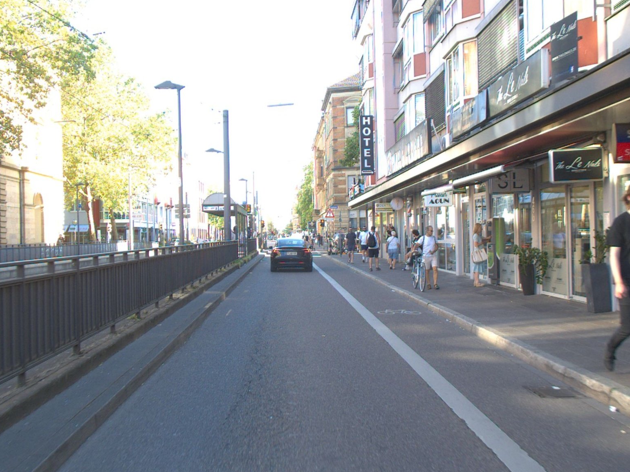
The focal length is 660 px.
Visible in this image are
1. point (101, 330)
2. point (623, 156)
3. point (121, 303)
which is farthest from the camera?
point (623, 156)

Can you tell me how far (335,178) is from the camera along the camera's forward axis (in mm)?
73974

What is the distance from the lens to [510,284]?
55.4 ft

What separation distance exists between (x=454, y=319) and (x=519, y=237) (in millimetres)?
4681

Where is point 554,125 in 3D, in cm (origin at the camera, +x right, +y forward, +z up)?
(413, 1148, 181)

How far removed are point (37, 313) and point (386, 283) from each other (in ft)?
52.3

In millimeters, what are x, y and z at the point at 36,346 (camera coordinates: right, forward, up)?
(-2338, 5498, -885)

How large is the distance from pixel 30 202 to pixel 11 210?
9.45ft

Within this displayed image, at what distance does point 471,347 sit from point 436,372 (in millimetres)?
1792

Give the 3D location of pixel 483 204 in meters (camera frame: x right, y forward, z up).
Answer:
(4.69, 18.47, 0.83)

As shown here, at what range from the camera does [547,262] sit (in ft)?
46.8

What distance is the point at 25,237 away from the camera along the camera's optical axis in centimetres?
4662

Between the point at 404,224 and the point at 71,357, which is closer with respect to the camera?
the point at 71,357

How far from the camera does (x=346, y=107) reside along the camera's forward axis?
73691 mm

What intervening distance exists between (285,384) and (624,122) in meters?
7.53

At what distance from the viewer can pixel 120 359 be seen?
7347mm

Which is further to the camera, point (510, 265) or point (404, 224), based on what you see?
point (404, 224)

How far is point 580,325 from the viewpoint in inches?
394

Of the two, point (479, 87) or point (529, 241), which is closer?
point (529, 241)

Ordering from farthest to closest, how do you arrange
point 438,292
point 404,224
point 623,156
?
point 404,224 → point 438,292 → point 623,156

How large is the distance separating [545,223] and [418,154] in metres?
8.45

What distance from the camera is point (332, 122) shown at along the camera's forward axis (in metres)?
74.1

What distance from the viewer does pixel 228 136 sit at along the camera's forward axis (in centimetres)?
2805
